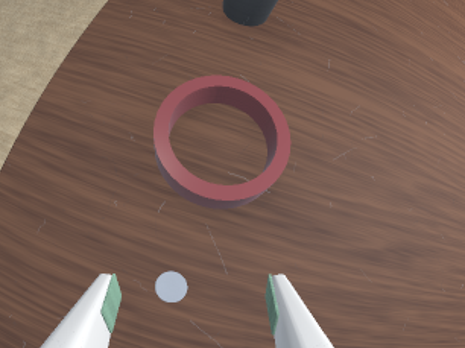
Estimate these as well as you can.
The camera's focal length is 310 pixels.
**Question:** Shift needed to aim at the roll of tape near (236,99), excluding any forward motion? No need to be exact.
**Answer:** To aim the arm at the roll of tape, jog it 29 mm to the right and 44 mm up.

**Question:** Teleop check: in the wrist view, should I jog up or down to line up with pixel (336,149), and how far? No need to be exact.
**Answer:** In the wrist view, the vertical jog that puts the tool tip in line with pixel (336,149) is 5 mm up.

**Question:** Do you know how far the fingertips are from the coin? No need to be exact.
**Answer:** Distance from the fingertips to the coin: 69 mm.

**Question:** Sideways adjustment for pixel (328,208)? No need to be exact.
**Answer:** For the fingers to line up with pixel (328,208), the hand should shift 99 mm to the right.

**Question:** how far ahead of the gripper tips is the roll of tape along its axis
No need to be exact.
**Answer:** Only counting the approach direction, the roll of tape is forward of the fingertip plane by 143 mm.

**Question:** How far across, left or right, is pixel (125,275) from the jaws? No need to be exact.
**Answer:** Seen from the wrist camera, pixel (125,275) is offset from the fingertips by 48 mm to the left.

